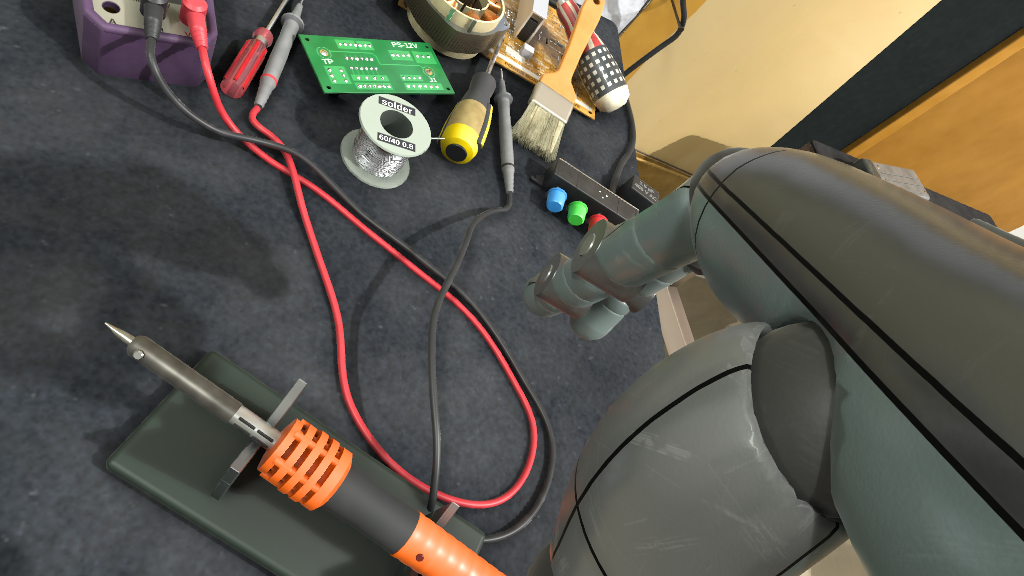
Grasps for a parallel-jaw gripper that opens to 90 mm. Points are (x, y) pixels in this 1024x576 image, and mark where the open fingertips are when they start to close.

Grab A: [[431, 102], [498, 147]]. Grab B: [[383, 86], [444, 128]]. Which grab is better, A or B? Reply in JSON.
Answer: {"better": "A", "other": "finger_hits_object"}

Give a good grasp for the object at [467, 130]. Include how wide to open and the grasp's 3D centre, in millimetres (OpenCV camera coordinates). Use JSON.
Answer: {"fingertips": [[436, 103], [494, 140]], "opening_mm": 45, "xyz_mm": [-31, -112, 430]}

